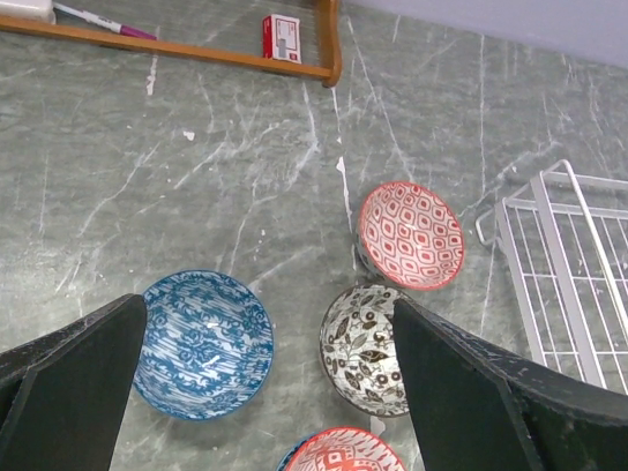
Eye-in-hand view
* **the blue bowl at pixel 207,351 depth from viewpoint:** 40.0 cm
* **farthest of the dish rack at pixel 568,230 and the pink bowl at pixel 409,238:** the dish rack
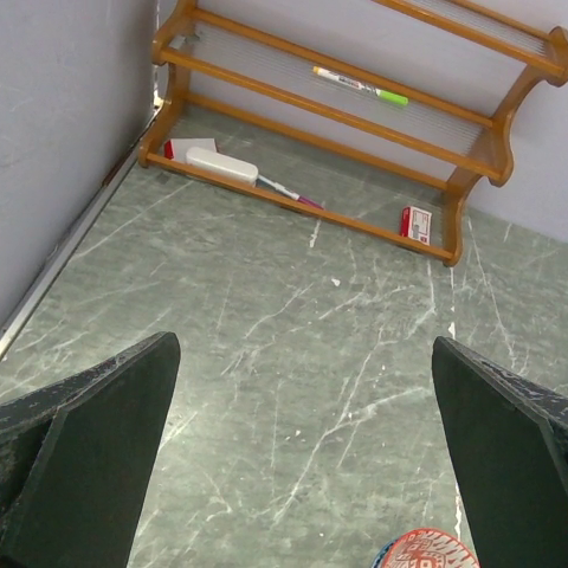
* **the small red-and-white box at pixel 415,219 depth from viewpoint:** 73.2 cm
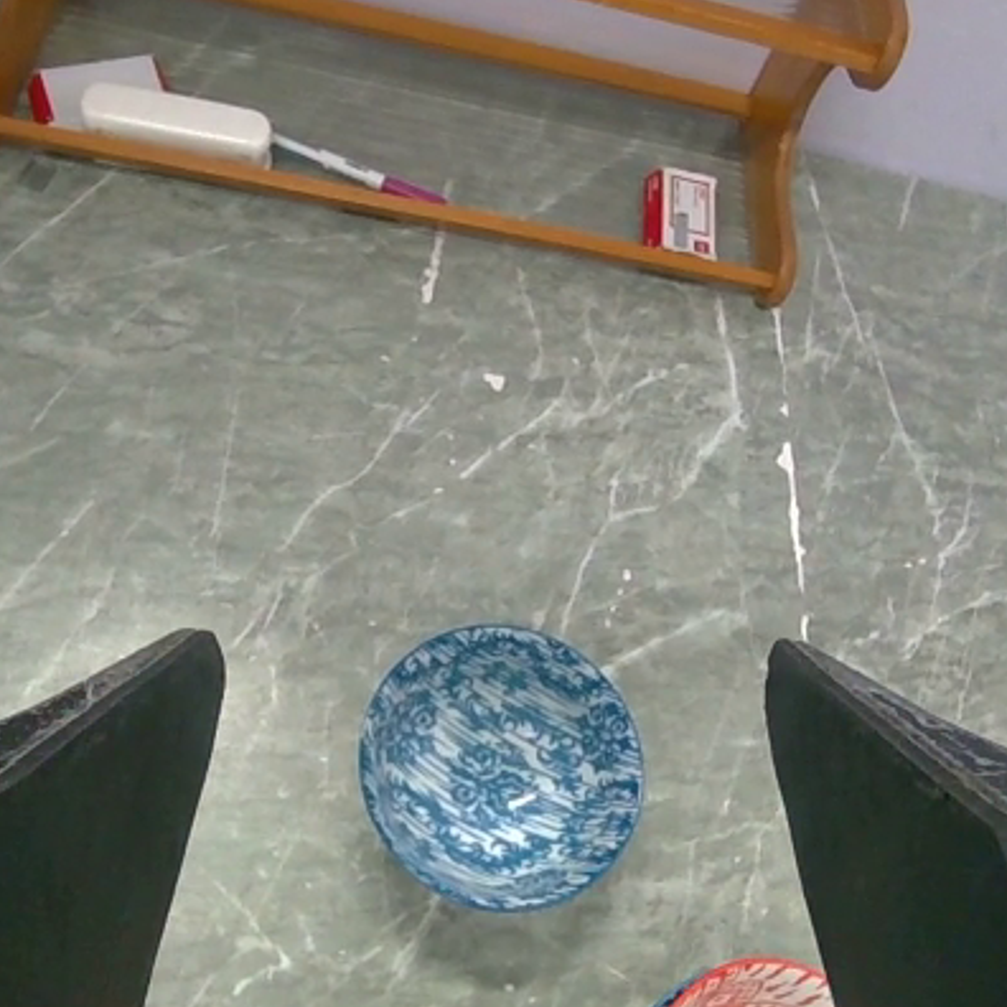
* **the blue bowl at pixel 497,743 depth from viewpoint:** 45.5 cm
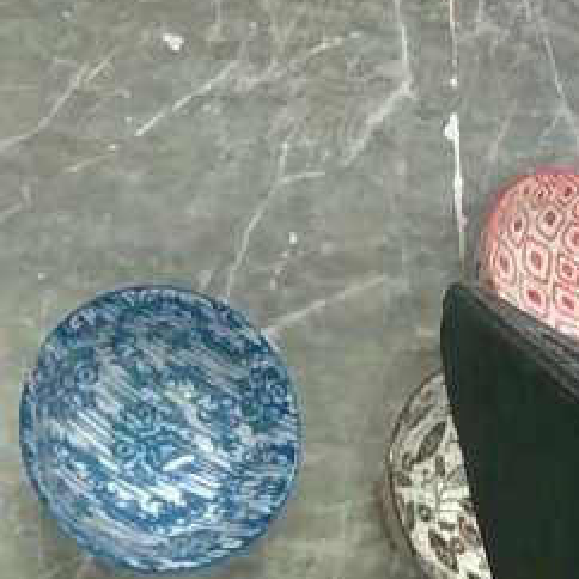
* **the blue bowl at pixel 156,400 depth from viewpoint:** 43.5 cm
